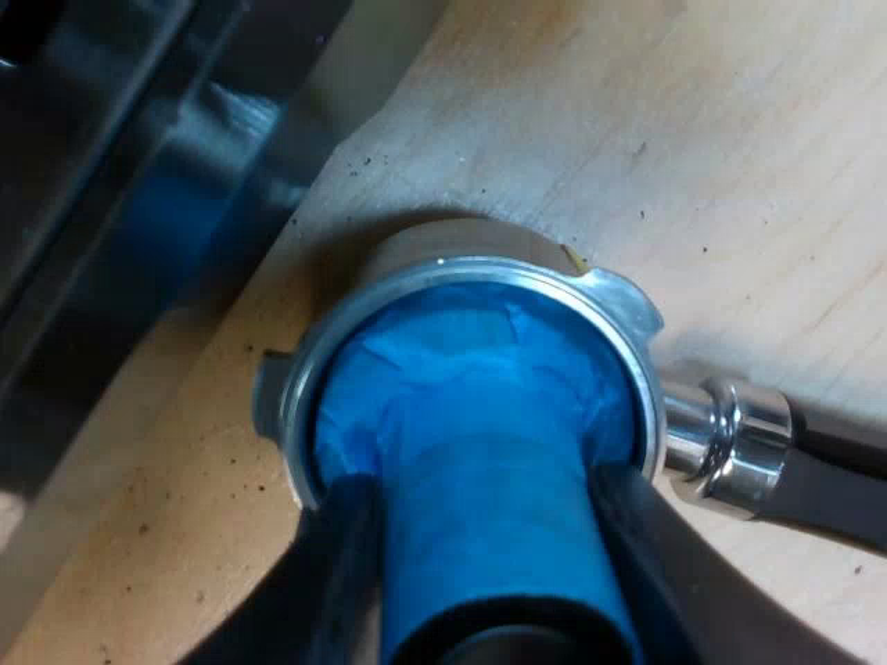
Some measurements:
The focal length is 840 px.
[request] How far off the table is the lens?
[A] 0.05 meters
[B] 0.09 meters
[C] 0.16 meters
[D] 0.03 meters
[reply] C
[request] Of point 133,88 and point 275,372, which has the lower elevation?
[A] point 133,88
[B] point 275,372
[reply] B
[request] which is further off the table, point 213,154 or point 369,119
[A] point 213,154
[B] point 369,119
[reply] A
